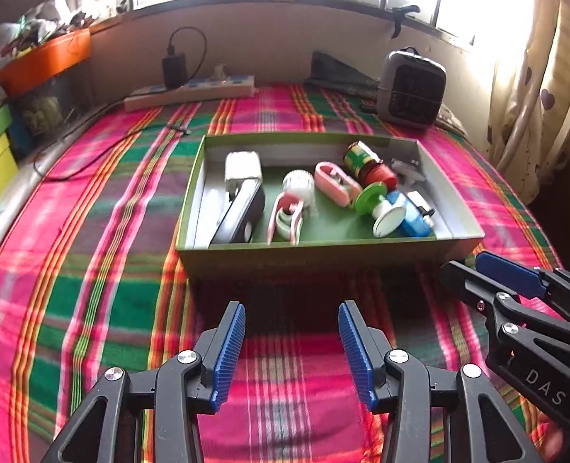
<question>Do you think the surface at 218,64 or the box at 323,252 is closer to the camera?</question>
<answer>box at 323,252</answer>
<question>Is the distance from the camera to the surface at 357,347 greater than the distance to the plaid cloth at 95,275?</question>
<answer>no</answer>
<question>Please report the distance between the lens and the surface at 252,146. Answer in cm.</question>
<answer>25.2</answer>
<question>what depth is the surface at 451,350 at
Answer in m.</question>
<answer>0.139</answer>
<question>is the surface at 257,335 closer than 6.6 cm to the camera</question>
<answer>no</answer>
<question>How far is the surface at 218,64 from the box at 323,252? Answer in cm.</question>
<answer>50.4</answer>
